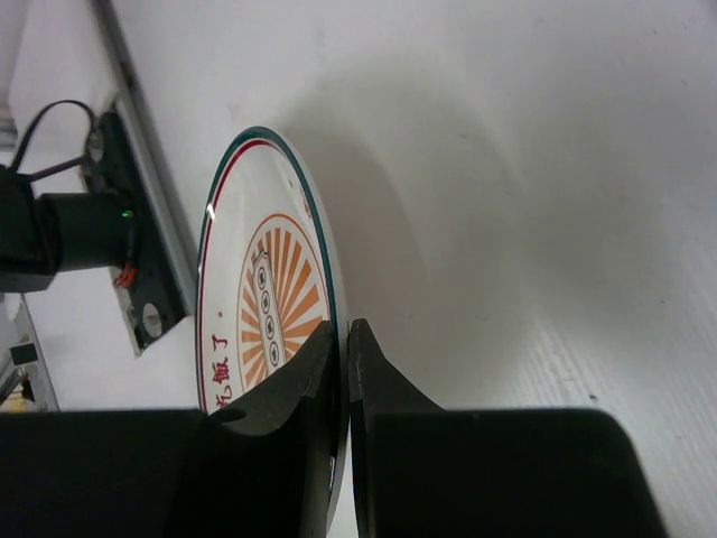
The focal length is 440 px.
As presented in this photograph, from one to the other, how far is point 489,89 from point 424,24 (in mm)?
43

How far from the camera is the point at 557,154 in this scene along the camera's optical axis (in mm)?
157

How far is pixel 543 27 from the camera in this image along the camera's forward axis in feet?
0.503

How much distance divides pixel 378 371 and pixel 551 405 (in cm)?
10.6

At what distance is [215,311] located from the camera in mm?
273

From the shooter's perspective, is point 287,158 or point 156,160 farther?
point 156,160

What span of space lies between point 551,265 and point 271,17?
20.0cm

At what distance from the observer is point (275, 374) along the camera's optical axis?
97 mm

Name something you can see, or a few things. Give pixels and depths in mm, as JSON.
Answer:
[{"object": "sunburst plate", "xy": [269, 291], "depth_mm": 229}]

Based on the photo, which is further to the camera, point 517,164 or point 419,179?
point 419,179

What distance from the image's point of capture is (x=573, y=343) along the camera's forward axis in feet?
0.533

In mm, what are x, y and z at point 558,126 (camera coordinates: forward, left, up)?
(155, -70, 52)

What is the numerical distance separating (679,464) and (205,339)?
0.803ft

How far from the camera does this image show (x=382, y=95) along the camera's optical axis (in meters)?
0.202

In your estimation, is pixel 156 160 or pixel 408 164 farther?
pixel 156 160

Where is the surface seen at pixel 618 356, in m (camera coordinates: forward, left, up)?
(0.153, -0.090, -0.029)

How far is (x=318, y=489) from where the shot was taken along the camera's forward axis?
7.7 cm

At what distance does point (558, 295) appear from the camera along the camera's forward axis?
0.163 m
